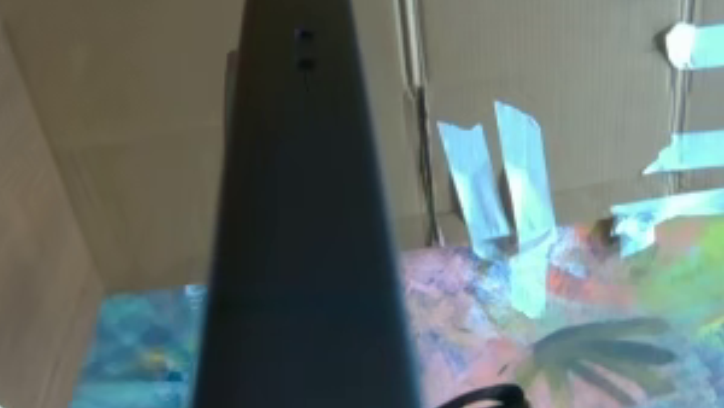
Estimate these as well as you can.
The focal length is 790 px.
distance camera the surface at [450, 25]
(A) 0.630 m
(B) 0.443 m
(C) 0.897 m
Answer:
(C)
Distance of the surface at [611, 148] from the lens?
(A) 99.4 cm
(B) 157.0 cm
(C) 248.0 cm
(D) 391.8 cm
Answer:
(A)
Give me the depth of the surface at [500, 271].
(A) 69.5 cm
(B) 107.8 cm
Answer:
(B)
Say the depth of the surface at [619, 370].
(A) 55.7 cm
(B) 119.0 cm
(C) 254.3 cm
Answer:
(B)
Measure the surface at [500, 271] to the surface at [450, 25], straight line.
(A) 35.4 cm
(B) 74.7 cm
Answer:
(A)
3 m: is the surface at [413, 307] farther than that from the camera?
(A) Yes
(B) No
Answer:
(B)
